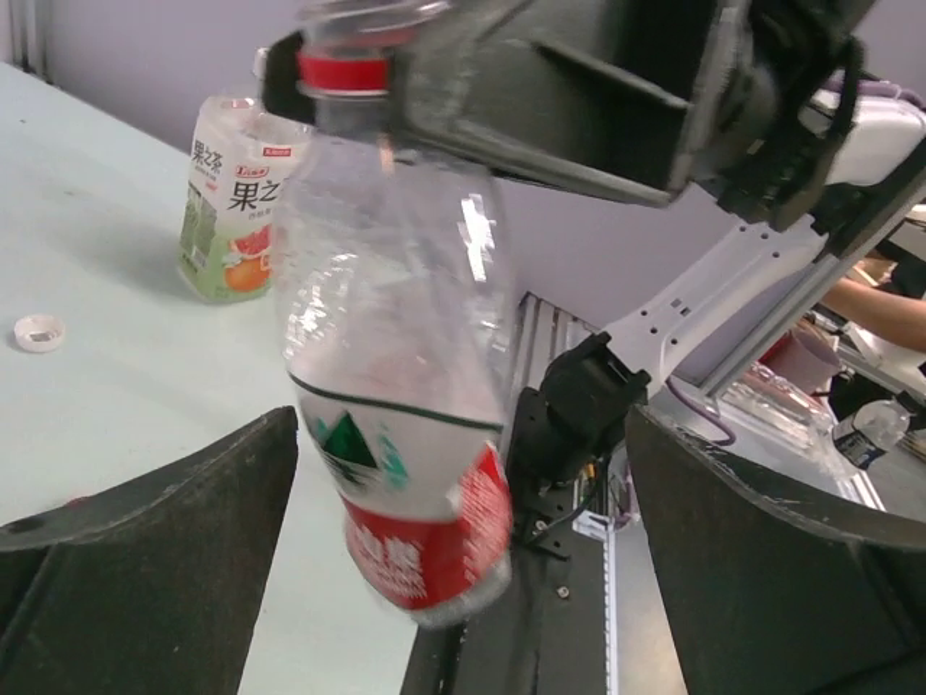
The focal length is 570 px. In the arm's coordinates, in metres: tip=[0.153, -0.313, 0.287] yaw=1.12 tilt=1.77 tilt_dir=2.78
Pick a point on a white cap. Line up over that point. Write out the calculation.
White cap: pixel (39, 332)
Spot straight below the gripper: (460, 418)
Error right in the picture ≈ -0.243 m
Error up in the picture ≈ 0.245 m
Picture right, in the arm's axes = (cos(yaw), sin(yaw)) = (cos(1.12), sin(1.12)) = (0.436, 0.900)
Picture up, in the arm's axes = (-sin(yaw), cos(yaw)) = (-0.900, 0.436)
Move = error right × picture right + error up × picture up = -0.243 × (0.436, 0.900) + 0.245 × (-0.900, 0.436) = (-0.326, -0.112) m
New position = tip + move = (0.153, -0.313) + (-0.326, -0.112) = (-0.173, -0.425) m
Length of the move = √((-0.326)² + (-0.112)²) = 0.345 m
Already lined up (within 0.02 m)? 0.345 ≥ 0.02, so no
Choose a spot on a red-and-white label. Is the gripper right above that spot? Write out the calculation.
Red-and-white label: pixel (420, 563)
Spot straight below the gripper: (460, 418)
Error right in the picture ≈ 0.000 m
Error up in the picture ≈ -0.027 m
Picture right, in the arm's axes = (cos(yaw), sin(yaw)) = (cos(1.12), sin(1.12)) = (0.436, 0.900)
Picture up, in the arm's axes = (-sin(yaw), cos(yaw)) = (-0.900, 0.436)
Move = error right × picture right + error up × picture up = 0.000 × (0.436, 0.900) + (-0.027) × (-0.900, 0.436) = (0.024, -0.012) m
New position = tip + move = (0.153, -0.313) + (0.024, -0.012) = (0.177, -0.325) m
Length of the move = √(0.024² + (-0.012)²) = 0.027 m
Lined up (within 0.02 m)? 0.027 ≥ 0.02, so no
